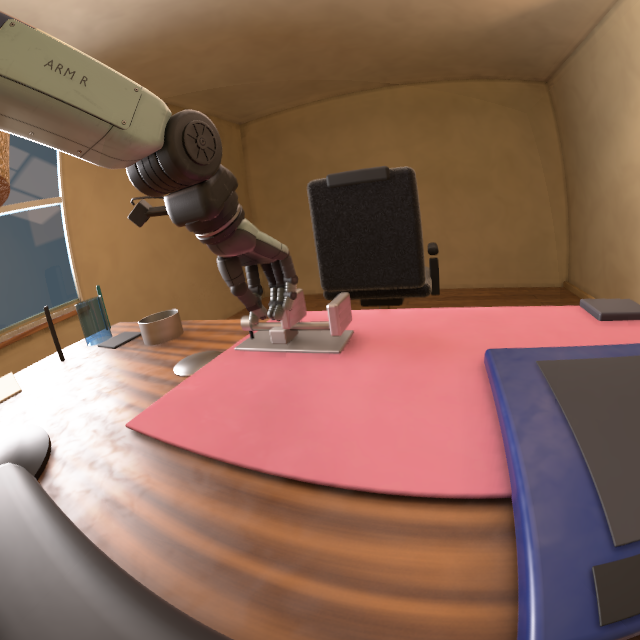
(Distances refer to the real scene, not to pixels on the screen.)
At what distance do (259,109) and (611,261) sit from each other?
4.434 metres

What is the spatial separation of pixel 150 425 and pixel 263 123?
4468mm

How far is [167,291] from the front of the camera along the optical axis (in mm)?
2797

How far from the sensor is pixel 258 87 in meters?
2.685

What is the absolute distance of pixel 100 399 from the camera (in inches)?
16.34

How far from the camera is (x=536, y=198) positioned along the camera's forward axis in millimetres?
2841

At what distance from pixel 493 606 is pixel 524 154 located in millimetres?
4113

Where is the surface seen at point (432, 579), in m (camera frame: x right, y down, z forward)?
(0.070, 0.162, 0.133)

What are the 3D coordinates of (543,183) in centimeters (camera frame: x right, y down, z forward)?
(269.5, -164.6, 274.0)

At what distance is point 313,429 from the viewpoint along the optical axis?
0.296 m

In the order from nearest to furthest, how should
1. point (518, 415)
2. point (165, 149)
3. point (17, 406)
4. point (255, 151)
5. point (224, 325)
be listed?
point (165, 149), point (518, 415), point (17, 406), point (224, 325), point (255, 151)

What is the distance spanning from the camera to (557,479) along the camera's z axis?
0.149m

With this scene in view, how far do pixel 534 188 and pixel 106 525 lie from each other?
4206mm

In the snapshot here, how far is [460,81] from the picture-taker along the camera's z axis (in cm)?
264.6

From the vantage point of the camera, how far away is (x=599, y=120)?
151.4 cm

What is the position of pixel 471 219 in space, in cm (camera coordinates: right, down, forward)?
(182.6, -121.1, 324.1)

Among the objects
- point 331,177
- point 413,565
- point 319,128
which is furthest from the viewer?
point 319,128

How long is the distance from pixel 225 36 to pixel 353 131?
210.8 cm

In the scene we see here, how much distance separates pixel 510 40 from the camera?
5.176 feet

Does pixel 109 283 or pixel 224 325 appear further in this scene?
pixel 109 283

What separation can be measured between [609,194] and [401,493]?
3.280m

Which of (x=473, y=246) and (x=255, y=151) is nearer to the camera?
(x=473, y=246)

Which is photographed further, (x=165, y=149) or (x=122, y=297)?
(x=122, y=297)
